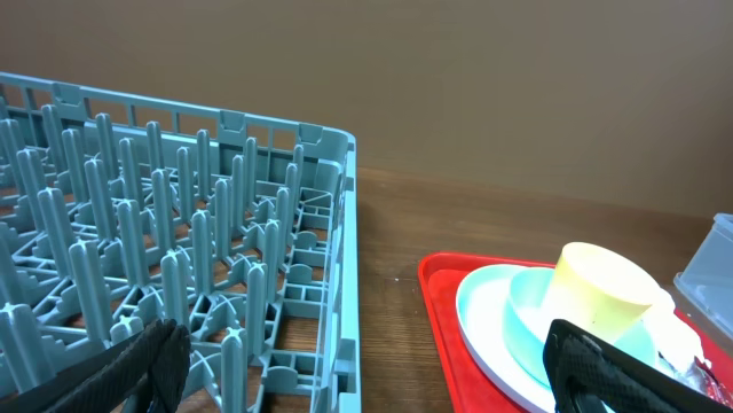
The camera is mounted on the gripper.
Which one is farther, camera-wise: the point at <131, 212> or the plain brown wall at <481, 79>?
the plain brown wall at <481, 79>
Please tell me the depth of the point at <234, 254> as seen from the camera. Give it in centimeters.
approx. 36.3 cm
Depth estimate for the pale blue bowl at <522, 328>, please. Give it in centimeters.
approx. 30.1 cm
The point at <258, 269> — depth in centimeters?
approx. 23.2 cm
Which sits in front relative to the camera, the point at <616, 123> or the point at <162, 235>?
the point at <162, 235>
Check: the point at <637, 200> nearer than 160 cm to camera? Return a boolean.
true
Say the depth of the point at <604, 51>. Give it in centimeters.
approx. 54.7 cm
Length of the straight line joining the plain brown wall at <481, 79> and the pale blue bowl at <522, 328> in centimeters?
approx. 39.5 cm
